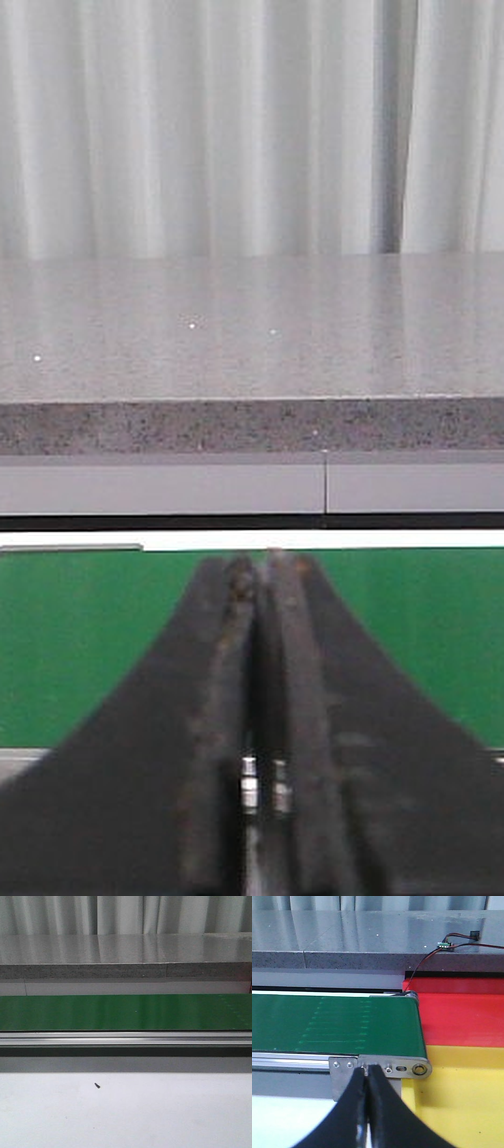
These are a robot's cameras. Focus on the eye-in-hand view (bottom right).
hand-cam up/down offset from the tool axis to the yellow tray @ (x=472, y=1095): 5.3 inches down.
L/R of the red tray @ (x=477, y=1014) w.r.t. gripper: Right.
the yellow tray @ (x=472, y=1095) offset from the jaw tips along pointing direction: 6.7 inches.
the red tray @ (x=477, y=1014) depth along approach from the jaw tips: 14.5 inches.
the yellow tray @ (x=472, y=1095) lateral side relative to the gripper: Right.
